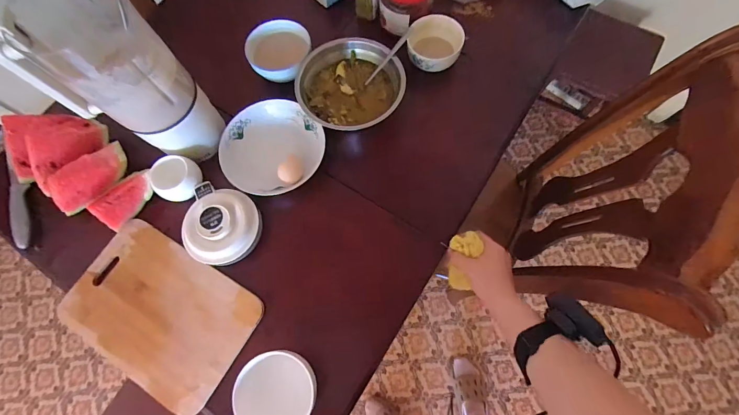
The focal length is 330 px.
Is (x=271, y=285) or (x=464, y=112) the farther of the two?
(x=464, y=112)

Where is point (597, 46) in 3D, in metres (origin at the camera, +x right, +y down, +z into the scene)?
(0.737, -0.519, 1.068)

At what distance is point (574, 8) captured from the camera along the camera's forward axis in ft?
2.331

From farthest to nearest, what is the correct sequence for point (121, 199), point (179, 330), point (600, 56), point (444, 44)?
point (600, 56) > point (444, 44) > point (121, 199) > point (179, 330)

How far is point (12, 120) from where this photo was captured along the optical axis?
60.4 cm

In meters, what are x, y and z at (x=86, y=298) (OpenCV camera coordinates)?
(-0.473, 0.152, 0.553)

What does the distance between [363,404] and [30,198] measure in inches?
43.15

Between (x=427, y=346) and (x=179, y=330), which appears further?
(x=427, y=346)

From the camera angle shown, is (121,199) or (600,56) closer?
(121,199)

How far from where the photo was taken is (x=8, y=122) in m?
0.595

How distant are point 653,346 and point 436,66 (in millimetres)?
542

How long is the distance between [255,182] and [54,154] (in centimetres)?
34.1

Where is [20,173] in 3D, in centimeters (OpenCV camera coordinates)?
(-62.6, -6.1, 59.5)

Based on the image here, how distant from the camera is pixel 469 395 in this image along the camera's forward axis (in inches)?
45.04

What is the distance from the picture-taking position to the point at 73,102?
49.0cm

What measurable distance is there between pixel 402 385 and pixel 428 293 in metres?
0.347

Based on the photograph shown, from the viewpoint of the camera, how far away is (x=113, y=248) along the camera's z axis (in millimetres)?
575

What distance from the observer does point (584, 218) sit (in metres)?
0.613

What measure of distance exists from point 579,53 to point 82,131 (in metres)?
1.402

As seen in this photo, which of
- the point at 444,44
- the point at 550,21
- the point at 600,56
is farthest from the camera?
the point at 600,56

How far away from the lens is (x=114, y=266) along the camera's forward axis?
0.569 m

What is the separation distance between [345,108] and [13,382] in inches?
67.34

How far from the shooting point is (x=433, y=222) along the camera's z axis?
0.605m
